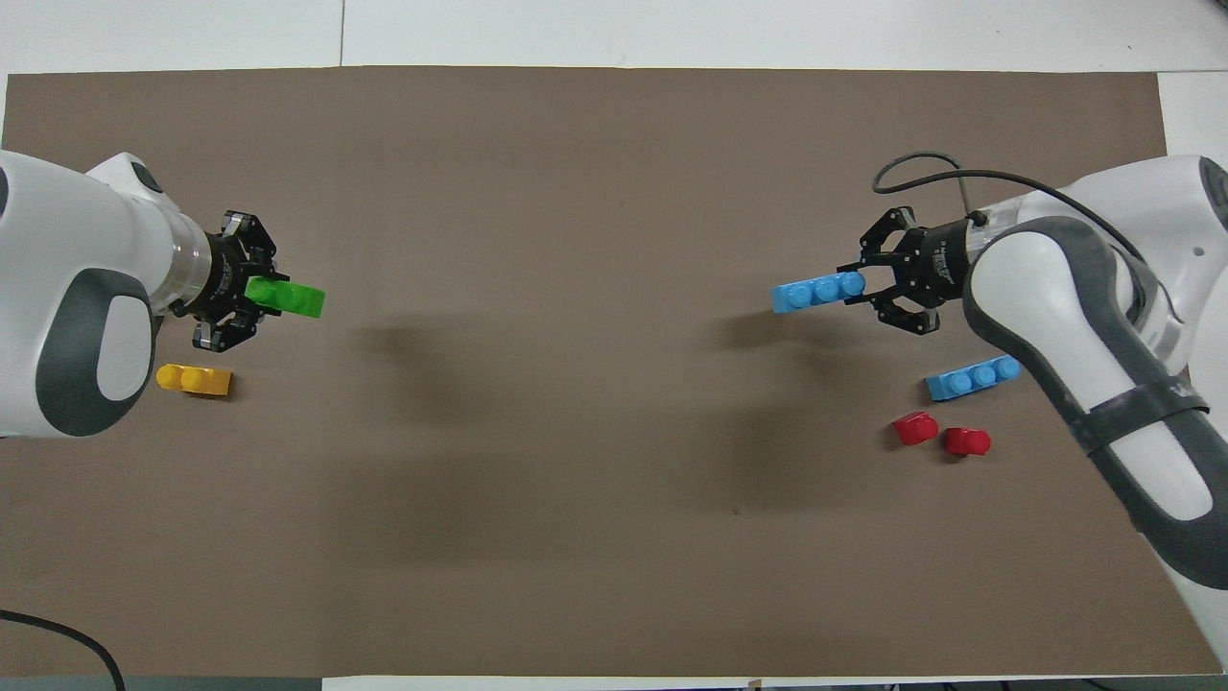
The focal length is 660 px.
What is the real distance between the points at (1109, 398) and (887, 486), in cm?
47.5
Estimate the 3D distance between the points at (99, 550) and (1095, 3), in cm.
150.7
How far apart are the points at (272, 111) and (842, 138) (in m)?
0.773
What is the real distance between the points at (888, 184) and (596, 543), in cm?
61.0
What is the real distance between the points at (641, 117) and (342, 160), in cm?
40.7
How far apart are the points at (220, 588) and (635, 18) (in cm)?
92.4
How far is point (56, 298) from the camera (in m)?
0.399
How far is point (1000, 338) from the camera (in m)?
0.455
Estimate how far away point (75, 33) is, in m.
0.918
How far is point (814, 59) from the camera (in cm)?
90.2
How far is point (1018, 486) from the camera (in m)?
0.840
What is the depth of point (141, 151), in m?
0.888
